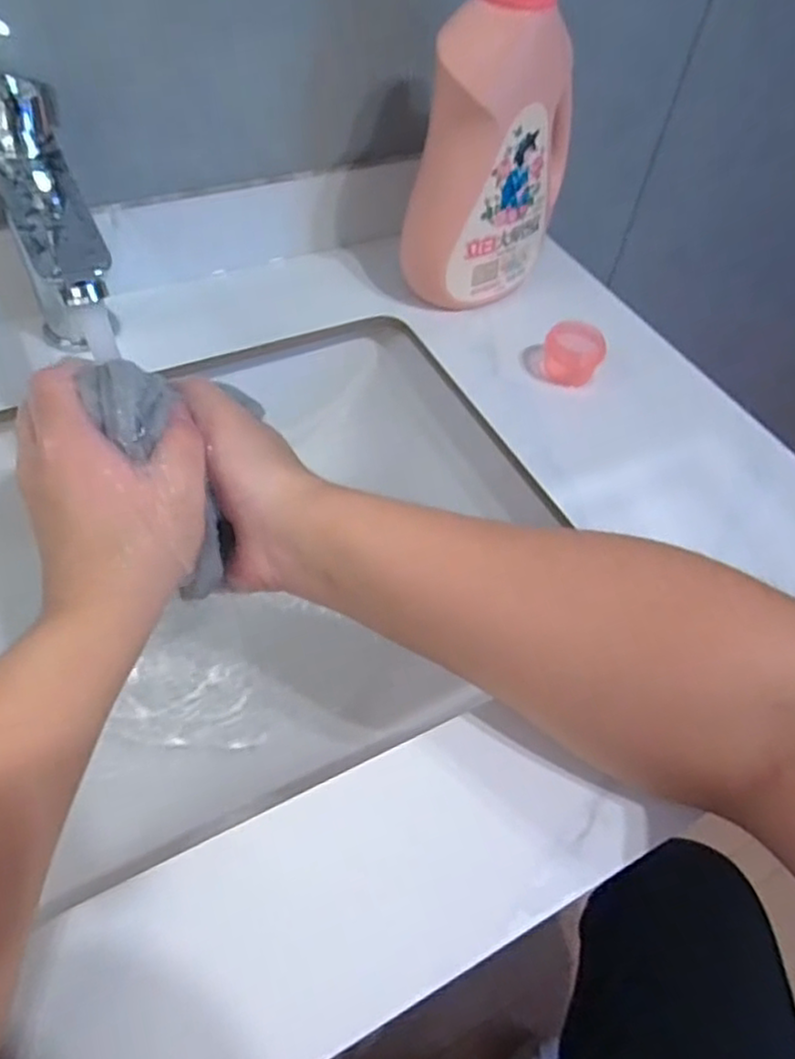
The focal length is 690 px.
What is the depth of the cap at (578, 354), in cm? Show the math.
Opposite edges: (574, 320), (574, 387)
Actual size ≈ 4.8 cm
Size in the image = 387 - 320 = 67 px
Depth = focal length * actual size / size in the image = 690 * 4.8 / 67 = 49.4 cm
